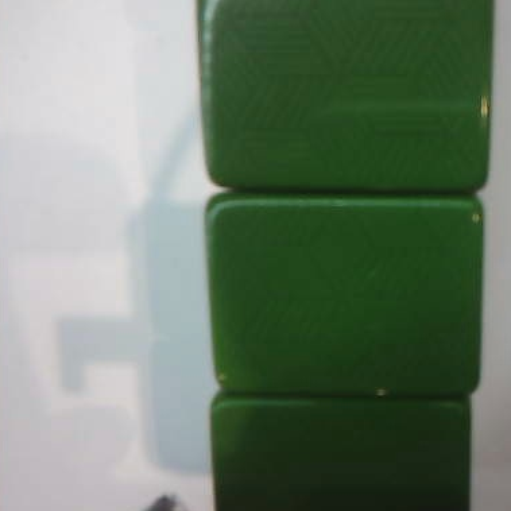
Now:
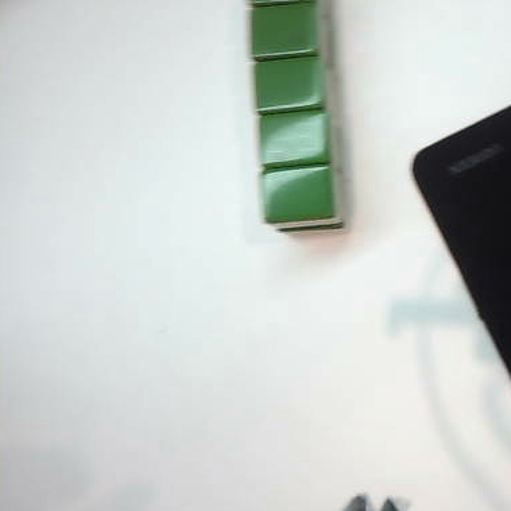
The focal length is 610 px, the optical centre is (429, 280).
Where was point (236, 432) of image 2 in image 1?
out of view
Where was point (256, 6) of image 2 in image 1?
out of view
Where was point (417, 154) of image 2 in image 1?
out of view
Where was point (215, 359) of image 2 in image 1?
out of view
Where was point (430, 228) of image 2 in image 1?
out of view
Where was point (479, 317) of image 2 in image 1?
out of view
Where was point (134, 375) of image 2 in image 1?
out of view
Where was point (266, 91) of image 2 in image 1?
out of view
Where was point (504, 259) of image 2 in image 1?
out of view
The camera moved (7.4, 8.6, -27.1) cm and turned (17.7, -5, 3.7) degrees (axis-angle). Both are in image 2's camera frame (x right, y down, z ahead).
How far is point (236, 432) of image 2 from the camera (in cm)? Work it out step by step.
Same point in image 1: out of view, so can't triangulate
Estimated depth ≈ 40.0 cm
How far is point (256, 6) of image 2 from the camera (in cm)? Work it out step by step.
Same point in image 1: out of view, so can't triangulate
Estimated depth ≈ 37.9 cm
